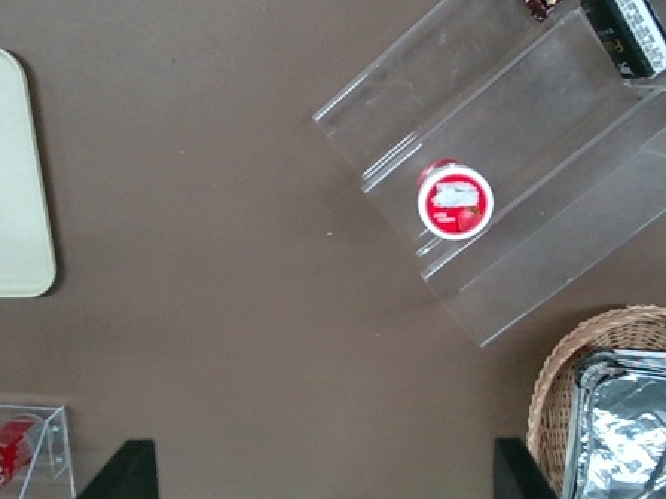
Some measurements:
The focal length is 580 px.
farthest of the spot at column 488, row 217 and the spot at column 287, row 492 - the spot at column 287, row 492
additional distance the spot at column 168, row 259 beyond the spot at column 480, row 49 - 8.8 cm
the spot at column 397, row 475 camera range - 66.9 cm
